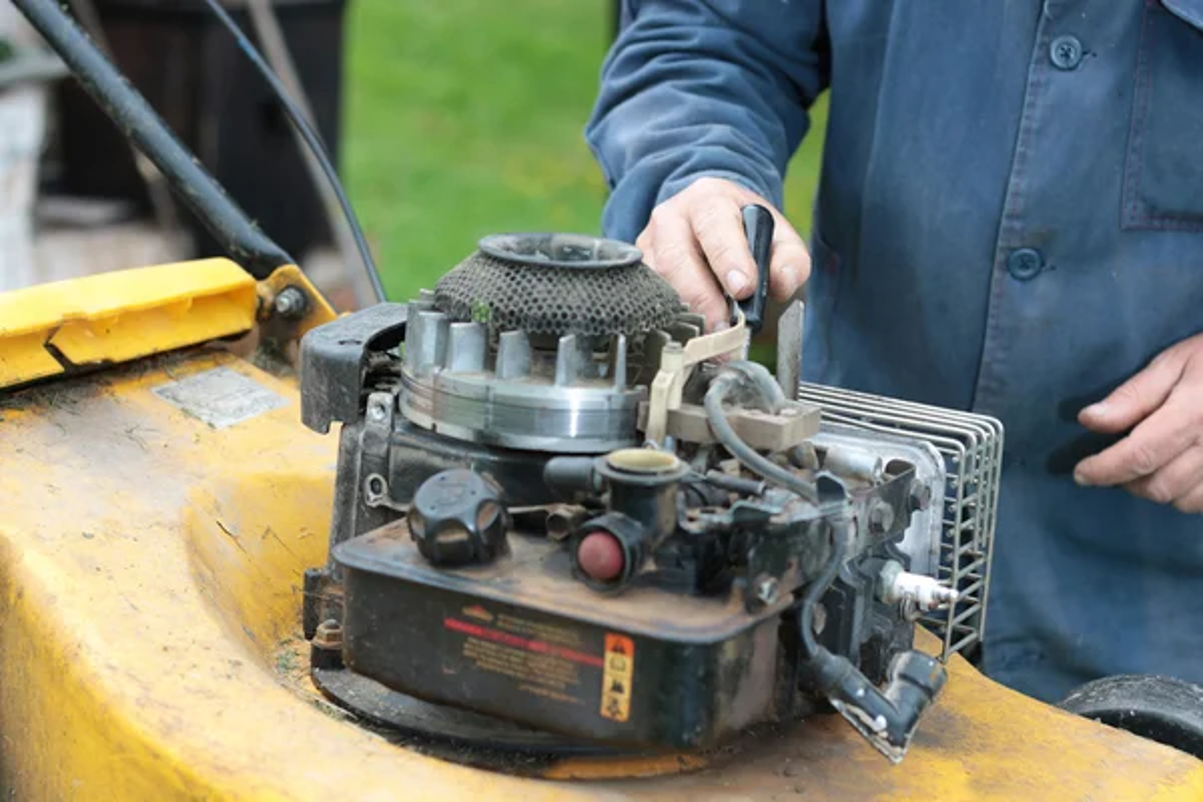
Input: How long is the lawn mower engine please (centimeters)? Tell me briefly.
Output: Taking its longest dimension, the lawn mower engine measures about 34 cm.
